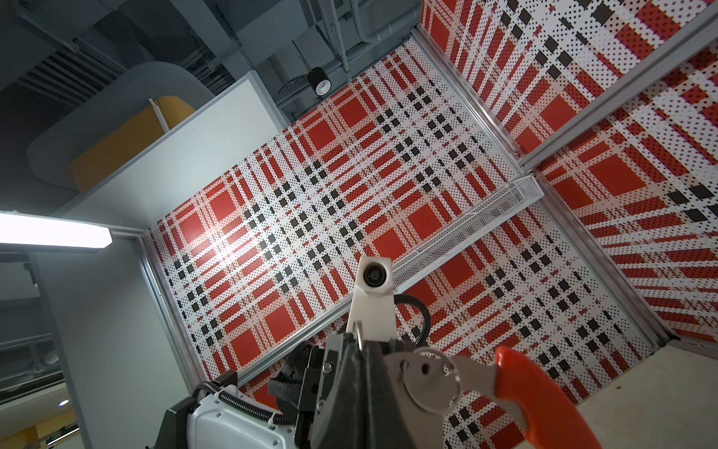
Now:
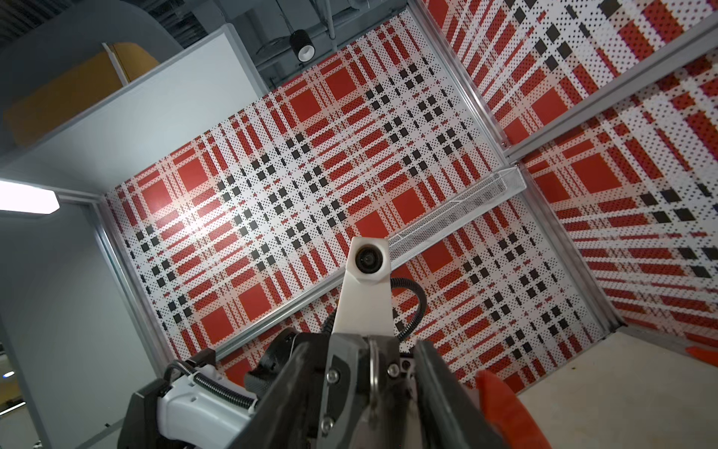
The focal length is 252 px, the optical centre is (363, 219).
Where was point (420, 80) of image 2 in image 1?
[428, 101]
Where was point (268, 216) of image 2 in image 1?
[290, 239]
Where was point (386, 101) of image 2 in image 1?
[396, 124]
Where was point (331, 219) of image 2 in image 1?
[349, 239]
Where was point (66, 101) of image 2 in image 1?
[119, 150]
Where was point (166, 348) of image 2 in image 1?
[199, 370]
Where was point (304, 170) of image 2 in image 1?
[322, 194]
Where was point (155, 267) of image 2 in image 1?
[190, 293]
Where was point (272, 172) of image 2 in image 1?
[292, 198]
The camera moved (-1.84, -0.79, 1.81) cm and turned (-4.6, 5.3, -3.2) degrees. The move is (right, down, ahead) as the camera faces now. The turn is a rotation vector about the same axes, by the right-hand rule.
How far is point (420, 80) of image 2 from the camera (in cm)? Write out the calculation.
In image 1: (428, 101)
Lens distortion: small, but non-square pixels can throw off triangulation
Estimated depth ~ 70.9 cm
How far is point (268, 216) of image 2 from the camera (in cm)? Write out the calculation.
In image 1: (290, 239)
Lens distortion: small
Without the rotation = (290, 239) rotated by (4.6, -5.3, 3.2) degrees = (264, 214)
Parallax in x = 264 - 268 = -4 px, too small to triangulate
Estimated depth ~ 68.9 cm
